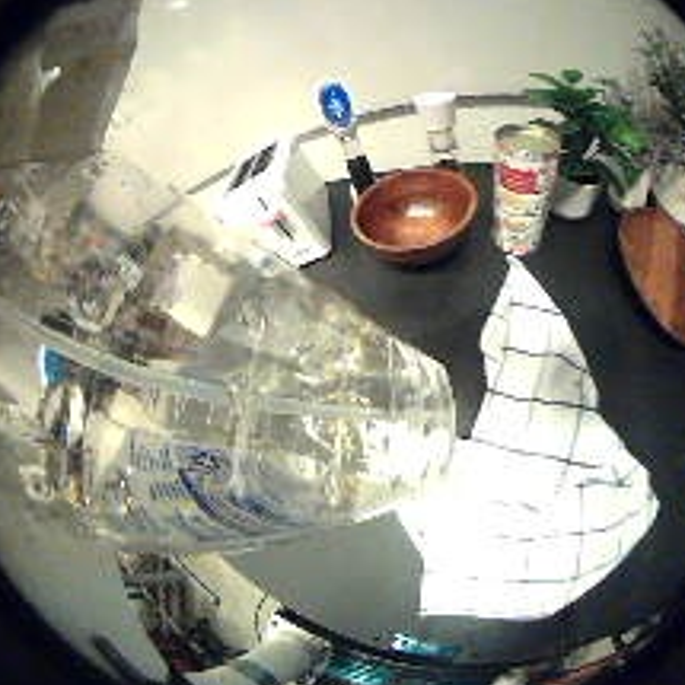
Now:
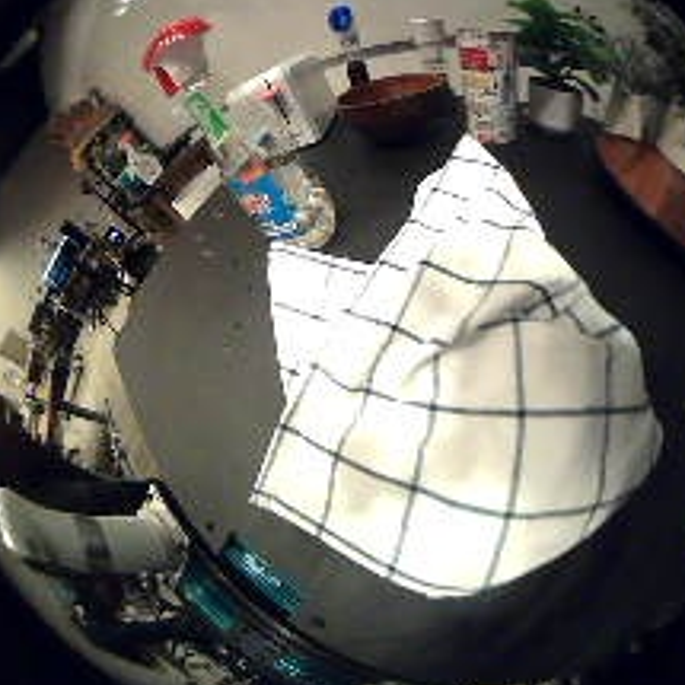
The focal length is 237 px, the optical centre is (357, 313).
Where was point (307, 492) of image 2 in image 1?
[457, 599]
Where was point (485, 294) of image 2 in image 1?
[558, 472]
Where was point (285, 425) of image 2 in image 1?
[429, 572]
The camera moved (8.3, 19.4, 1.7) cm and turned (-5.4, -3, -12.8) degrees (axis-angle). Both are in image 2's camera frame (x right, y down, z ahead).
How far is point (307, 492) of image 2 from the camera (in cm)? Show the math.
In image 1: (457, 599)
Lens distortion: too large to triangulate
Estimated depth ≈ 14.3 cm
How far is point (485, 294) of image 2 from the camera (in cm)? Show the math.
In image 1: (558, 472)
Lens distortion: too large to triangulate
Estimated depth ≈ 14.5 cm
